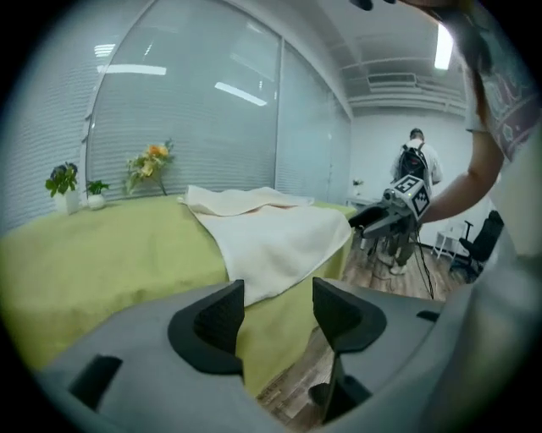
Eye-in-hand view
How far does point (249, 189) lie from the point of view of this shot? approx. 82.6 cm
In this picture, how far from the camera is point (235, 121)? approx. 63.6 cm
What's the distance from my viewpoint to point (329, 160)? approx. 155.1 cm
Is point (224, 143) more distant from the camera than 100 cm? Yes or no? no
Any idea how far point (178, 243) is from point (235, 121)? approx. 79.5 cm
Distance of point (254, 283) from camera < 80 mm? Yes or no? no
